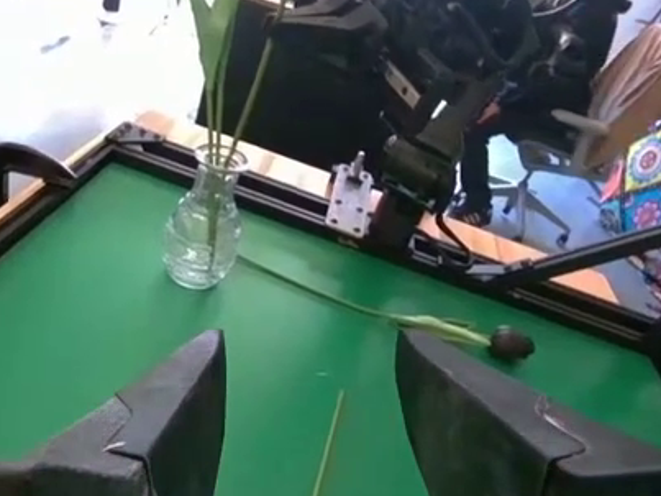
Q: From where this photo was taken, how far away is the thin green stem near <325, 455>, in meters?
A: 0.412 meters.
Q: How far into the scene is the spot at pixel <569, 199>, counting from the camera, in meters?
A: Estimated at 3.669 meters.
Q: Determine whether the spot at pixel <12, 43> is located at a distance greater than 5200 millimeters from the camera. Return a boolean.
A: False
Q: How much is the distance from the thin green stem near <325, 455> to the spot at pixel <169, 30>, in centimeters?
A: Roughly 387.6 centimeters.
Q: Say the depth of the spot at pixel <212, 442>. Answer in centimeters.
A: 8.8 centimeters.
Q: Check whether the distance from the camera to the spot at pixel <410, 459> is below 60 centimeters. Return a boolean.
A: True
